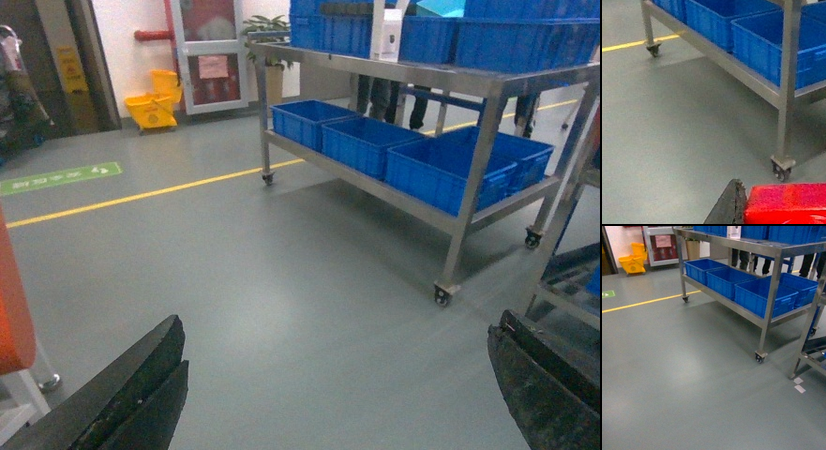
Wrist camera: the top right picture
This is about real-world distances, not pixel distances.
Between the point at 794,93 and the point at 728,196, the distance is 4 ft.
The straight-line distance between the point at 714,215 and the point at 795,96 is 4 ft.
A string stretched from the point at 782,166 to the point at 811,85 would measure 1 ft.
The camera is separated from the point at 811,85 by 5 ft.
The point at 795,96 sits 5 ft from the camera.
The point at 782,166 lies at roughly 5 ft from the camera.
